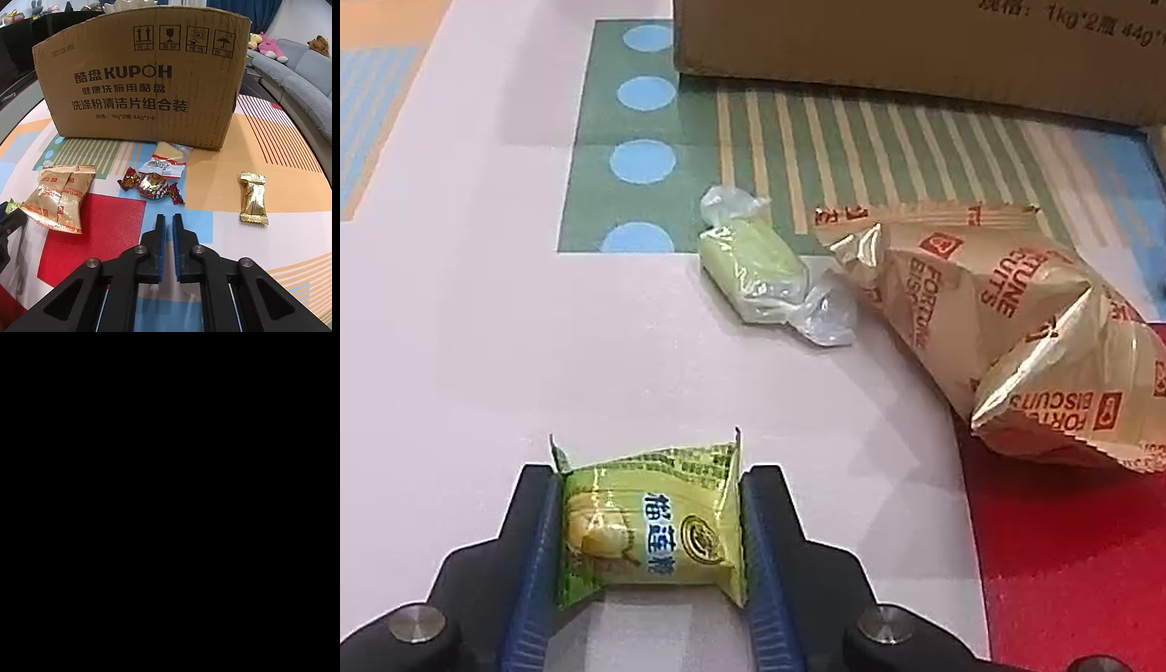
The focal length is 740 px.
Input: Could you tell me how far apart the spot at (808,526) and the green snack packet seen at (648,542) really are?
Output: ~0.035 m
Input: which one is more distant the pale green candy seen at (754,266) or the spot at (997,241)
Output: the pale green candy seen at (754,266)
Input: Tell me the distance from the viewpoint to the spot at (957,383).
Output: ~0.137 m
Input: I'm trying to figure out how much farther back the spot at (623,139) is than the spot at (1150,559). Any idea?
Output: ~0.057 m
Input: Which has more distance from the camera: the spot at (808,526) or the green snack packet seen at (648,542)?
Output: the spot at (808,526)
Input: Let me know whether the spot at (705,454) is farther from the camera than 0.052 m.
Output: yes
